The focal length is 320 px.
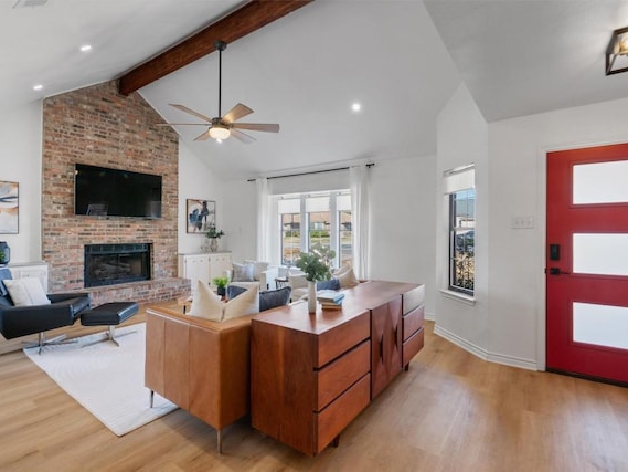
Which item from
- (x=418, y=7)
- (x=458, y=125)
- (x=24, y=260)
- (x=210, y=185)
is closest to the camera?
(x=418, y=7)

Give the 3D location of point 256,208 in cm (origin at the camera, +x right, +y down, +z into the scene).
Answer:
(-133, -64, 723)

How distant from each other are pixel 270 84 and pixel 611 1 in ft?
12.3

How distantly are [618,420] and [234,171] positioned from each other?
23.1 feet

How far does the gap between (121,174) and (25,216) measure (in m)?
1.62

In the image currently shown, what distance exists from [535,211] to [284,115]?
3.80 m

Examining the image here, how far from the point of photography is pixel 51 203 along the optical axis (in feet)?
16.4

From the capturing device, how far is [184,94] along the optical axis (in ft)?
18.3

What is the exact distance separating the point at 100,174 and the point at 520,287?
6553 mm

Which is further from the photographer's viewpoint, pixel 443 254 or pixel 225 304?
pixel 443 254

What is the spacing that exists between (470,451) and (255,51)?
15.9 ft

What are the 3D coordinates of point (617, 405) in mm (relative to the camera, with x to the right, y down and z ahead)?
(2425, 1352, 2622)

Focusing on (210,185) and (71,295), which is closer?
(71,295)

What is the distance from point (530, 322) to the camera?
3277 millimetres

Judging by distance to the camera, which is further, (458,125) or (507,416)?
(458,125)

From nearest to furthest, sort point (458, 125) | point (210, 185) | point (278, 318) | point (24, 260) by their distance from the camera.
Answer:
1. point (278, 318)
2. point (458, 125)
3. point (24, 260)
4. point (210, 185)

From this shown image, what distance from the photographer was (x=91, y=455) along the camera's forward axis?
6.25 ft

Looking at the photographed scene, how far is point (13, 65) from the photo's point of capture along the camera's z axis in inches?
118

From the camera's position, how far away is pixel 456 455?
200 cm

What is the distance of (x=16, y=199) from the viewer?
15.2 feet

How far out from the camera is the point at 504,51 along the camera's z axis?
2.59 metres

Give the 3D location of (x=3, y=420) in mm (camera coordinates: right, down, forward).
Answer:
(-2270, 1348, 2224)

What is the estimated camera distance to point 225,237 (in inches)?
310
